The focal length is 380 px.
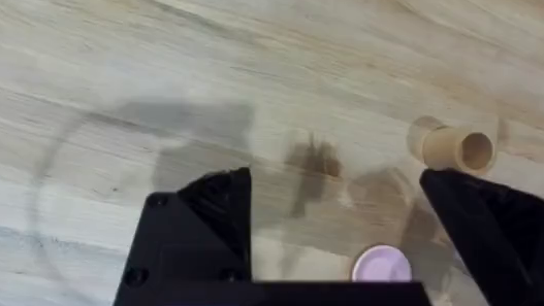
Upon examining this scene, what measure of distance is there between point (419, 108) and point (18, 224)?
1.603ft

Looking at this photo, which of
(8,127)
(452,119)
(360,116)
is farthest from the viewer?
(452,119)

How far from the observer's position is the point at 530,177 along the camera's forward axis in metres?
0.541

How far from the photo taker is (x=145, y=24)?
409 mm

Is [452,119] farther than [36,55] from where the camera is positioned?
Yes

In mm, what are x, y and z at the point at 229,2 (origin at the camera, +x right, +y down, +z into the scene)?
(-49, -175, 432)

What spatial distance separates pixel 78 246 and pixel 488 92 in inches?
21.54

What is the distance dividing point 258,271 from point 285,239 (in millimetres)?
49

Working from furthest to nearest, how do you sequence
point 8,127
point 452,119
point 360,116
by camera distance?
point 452,119 > point 360,116 > point 8,127

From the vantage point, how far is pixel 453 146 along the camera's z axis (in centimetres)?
44.7

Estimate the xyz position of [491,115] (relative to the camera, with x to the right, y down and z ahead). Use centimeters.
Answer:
(29.6, -5.0, 52.4)

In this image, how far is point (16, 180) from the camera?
37.9cm

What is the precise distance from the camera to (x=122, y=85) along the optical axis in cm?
40.4

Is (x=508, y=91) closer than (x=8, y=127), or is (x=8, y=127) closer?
(x=8, y=127)

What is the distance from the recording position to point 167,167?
418mm

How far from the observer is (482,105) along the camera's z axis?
520 mm

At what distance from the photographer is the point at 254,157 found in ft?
1.452

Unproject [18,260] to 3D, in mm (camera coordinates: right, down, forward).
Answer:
(-266, 113, 381)

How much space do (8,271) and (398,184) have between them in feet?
1.504

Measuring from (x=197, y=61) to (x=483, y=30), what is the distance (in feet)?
1.262

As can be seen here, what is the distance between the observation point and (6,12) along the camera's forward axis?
0.373m

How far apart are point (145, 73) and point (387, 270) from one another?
37.8 centimetres
